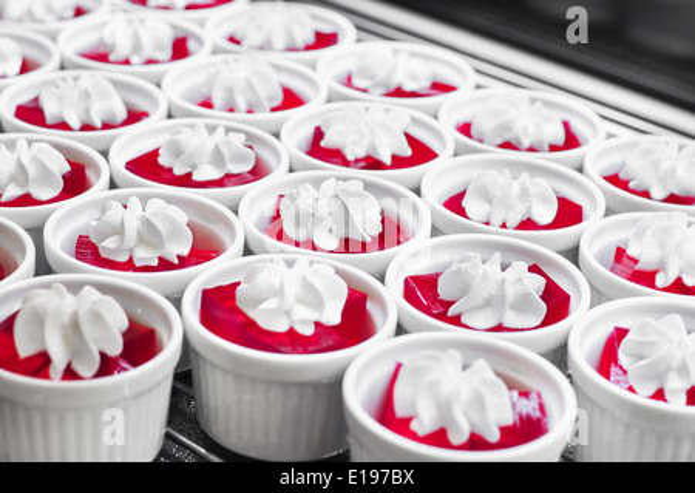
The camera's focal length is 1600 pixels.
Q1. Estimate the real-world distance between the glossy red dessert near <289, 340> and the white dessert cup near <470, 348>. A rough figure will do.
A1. about 0.07 meters

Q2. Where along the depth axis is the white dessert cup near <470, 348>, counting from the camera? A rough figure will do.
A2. about 0.65 meters

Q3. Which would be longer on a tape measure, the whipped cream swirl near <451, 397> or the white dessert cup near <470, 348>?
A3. the white dessert cup

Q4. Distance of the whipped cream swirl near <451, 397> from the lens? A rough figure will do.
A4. about 0.61 meters

